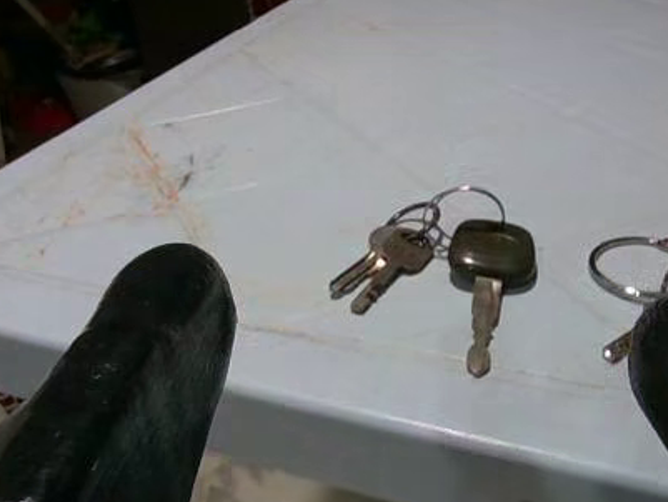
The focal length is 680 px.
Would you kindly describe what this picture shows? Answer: Two dark gripper fingers are spread apart above a scuffed white table, with a bunch of keys between them and another metal ring partly visible at the right edge.
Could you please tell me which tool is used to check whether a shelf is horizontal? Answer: A spirit level
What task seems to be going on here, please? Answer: Possibly picking up keys
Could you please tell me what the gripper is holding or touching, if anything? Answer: The gripper doesn't appear to be holding anything, as its dark fingers are spread apart.
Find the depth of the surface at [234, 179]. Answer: around 13.9 inches
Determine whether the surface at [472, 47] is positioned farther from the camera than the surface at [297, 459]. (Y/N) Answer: Y
